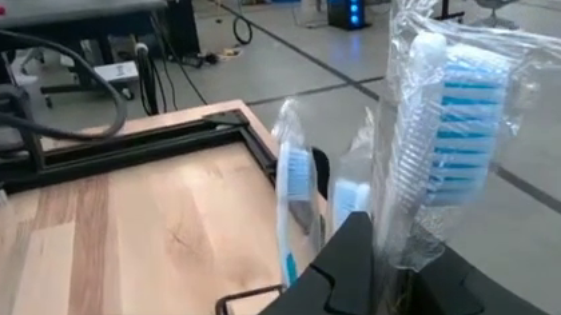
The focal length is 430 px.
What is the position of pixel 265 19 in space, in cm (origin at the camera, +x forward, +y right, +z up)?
(543.8, -17.3, 171.0)

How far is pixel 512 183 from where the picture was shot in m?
1.916

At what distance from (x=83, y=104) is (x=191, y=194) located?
9.778ft

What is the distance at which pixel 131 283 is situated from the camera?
1.403 feet

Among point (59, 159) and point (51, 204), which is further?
point (59, 159)

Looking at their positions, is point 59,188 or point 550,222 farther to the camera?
point 550,222

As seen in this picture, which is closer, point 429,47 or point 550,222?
point 429,47

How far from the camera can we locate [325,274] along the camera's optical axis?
7.2cm

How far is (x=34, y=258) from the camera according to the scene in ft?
1.575

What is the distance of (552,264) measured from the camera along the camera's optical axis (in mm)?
1458

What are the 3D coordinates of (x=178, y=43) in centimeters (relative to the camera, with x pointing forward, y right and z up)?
(391.1, -86.8, 99.1)

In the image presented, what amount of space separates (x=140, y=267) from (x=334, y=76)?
10.365 ft

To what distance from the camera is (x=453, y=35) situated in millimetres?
64

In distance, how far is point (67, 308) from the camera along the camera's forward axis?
0.411m

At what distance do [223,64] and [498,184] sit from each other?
2.675 m

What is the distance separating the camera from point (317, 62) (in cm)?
381.7

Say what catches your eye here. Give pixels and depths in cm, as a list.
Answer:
- wrapped toothbrush (446, 128): 6.4 cm

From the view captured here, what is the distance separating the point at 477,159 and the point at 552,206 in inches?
80.51
